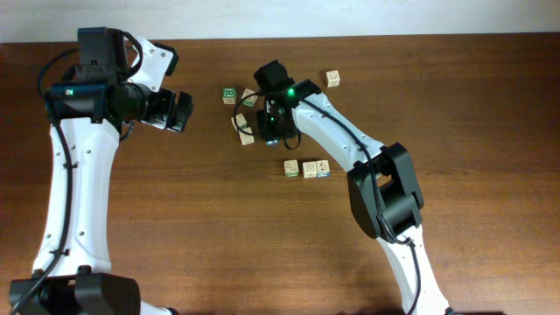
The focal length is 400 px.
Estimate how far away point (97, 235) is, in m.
0.433
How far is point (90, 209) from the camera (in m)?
0.430
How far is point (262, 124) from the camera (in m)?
0.867
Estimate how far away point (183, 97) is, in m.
0.669
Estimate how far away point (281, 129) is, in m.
0.834
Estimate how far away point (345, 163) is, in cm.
60.5
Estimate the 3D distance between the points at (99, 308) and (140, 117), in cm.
31.0
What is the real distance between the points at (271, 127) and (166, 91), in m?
0.273
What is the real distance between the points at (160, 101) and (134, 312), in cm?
32.8
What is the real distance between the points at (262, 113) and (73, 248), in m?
0.530
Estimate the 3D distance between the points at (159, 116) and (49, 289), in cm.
30.5
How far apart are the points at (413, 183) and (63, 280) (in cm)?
46.4
